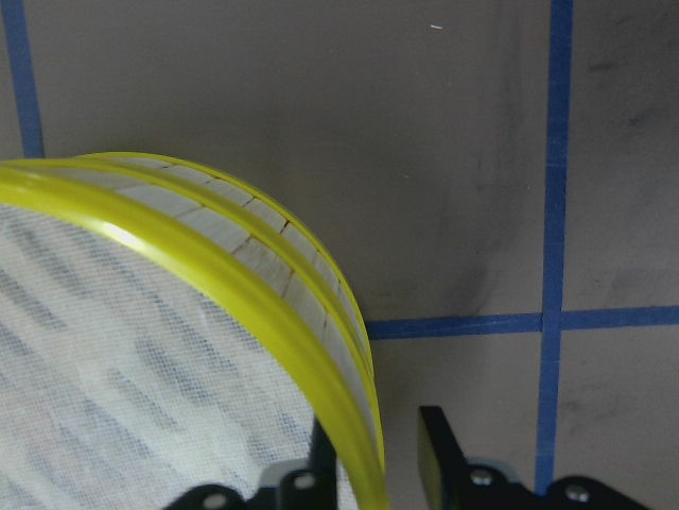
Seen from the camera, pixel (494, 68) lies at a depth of 22 centimetres.
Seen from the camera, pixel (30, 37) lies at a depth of 21 centimetres.
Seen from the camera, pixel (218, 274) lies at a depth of 11 centimetres.
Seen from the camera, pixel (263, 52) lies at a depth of 22 centimetres.
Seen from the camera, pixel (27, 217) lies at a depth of 14 centimetres.
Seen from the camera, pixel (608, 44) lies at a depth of 22 centimetres.
